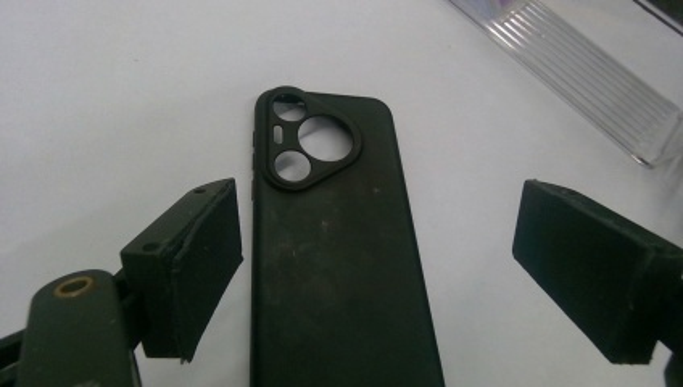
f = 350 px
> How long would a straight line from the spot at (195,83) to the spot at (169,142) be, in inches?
1.6 in
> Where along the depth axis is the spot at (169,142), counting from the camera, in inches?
6.8 in
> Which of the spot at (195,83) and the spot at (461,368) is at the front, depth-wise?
the spot at (461,368)
